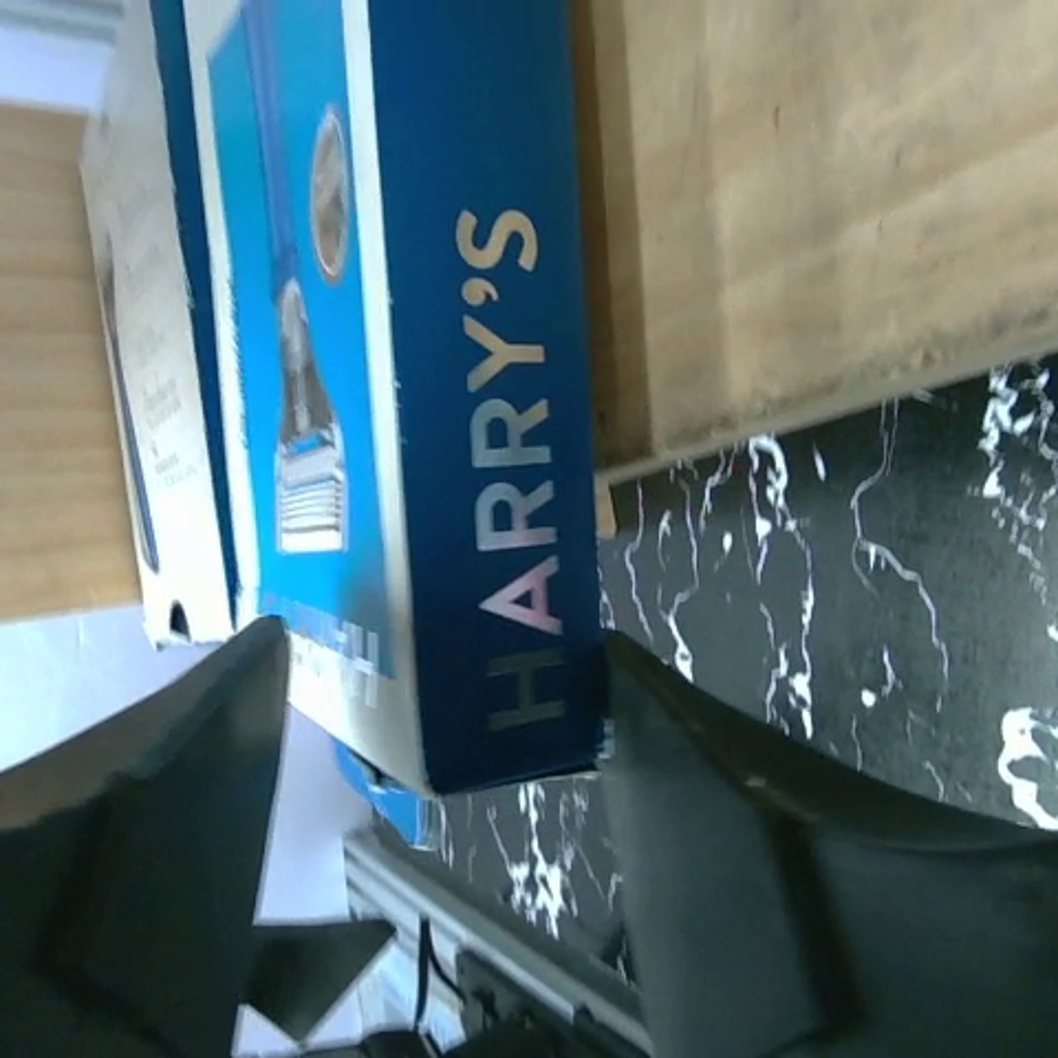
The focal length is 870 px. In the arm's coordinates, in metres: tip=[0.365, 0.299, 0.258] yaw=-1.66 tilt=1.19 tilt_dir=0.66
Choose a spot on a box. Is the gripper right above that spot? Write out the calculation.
Box: pixel (384, 186)
Spot straight below the gripper: (430, 650)
Gap right in the picture ≈ 0.015 m, ignoring height (the point only appears left of the landing spot because of the viewpoint)
Gap up in the picture ≈ 0.072 m
Picture right, in the arm's axes = (cos(yaw), sin(yaw)) = (cos(-1.66), sin(-1.66)) = (-0.089, -0.996)
Picture up, in the arm's axes = (-sin(yaw), cos(yaw)) = (0.996, -0.089)
Move = gap right * picture right + gap up * picture up = 0.015 * (-0.089, -0.996) + 0.072 * (0.996, -0.089) = (0.070, -0.021) m
Target = tip + move = (0.365, 0.299) + (0.070, -0.021) = (0.435, 0.278) m
Length of the move = sqrt(0.070^2 + (-0.021)^2) = 0.073 m
Lined up (within 0.02 m)? 0.073 >= 0.02, so no
